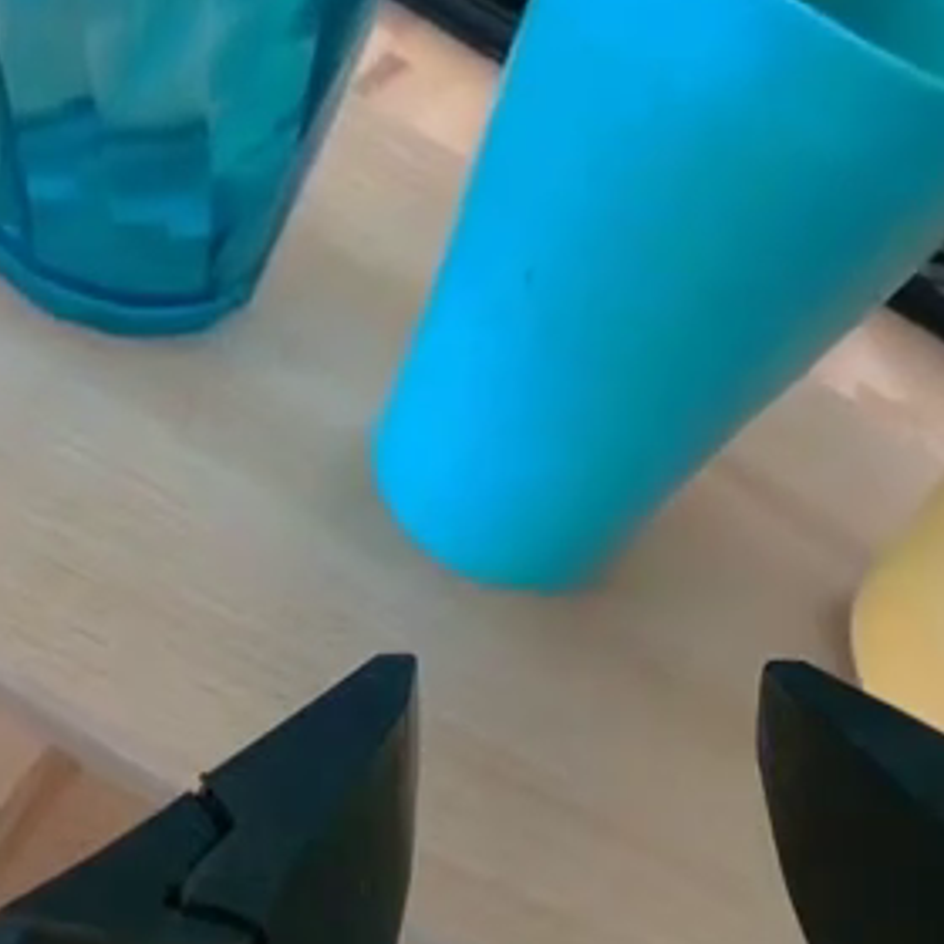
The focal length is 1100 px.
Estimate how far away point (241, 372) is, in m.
0.234
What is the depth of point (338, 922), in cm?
7.5
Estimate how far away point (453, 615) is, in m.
0.221
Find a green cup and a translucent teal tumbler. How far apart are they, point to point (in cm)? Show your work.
Green cup: pixel (726, 217), depth ≈ 15.0 cm
Translucent teal tumbler: pixel (146, 85), depth ≈ 18.4 cm
Difference across the image ≈ 9.6 cm
Depth difference = 18.4 - 15.0 = 3.4 cm
Distance = √(difference across the image² + depth difference²) = √(9.6² + 3.4²) = 10.2 cm
